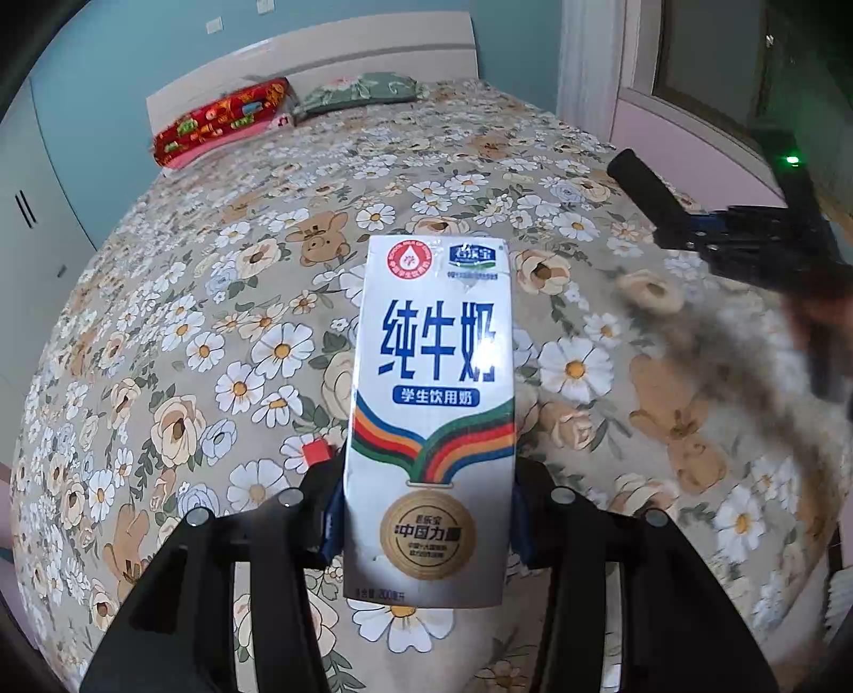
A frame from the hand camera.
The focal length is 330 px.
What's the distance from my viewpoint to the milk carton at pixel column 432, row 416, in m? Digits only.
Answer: 0.090
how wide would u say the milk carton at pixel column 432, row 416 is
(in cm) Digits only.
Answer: 4.6
